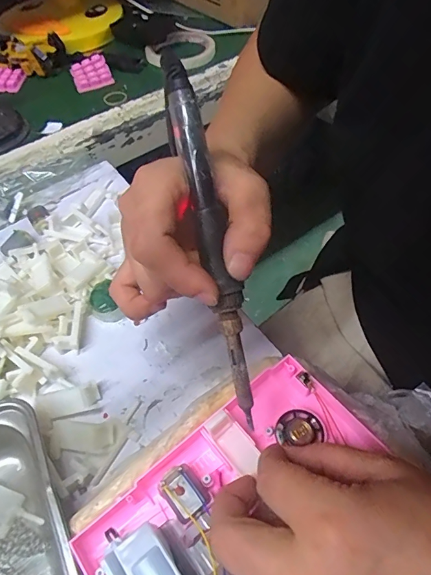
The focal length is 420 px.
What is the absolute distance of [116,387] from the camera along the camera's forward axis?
31.1 centimetres

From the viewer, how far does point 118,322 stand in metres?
0.343

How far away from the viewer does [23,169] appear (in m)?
0.445

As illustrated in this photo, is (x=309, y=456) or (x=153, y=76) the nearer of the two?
(x=309, y=456)

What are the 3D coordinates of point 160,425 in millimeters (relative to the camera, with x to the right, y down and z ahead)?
(-39, 97, 292)

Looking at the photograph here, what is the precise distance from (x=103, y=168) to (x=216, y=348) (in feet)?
0.841

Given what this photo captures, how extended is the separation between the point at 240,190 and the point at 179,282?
0.194ft

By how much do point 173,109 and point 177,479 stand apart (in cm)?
19.5

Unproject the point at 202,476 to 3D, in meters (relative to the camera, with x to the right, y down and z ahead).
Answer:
(-0.008, 0.110, 0.243)

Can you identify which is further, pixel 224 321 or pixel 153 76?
pixel 153 76

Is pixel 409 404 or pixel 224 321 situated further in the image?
pixel 409 404

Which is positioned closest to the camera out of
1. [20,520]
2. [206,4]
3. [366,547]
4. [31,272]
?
[366,547]

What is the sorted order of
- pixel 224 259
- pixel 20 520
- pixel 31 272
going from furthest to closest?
1. pixel 31 272
2. pixel 20 520
3. pixel 224 259

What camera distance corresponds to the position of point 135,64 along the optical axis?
579mm

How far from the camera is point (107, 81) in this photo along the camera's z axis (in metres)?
0.561

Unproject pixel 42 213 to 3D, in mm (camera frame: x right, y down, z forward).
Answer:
(-169, -72, 405)

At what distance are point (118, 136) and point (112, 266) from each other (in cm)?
19.4

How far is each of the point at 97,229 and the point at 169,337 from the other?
0.131 meters

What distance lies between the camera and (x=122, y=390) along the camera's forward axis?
310mm

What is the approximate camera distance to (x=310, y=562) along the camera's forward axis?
15.8 centimetres

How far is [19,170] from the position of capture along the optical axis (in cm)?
44.3

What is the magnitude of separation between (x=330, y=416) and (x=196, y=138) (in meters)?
0.176

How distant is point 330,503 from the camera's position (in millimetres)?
162
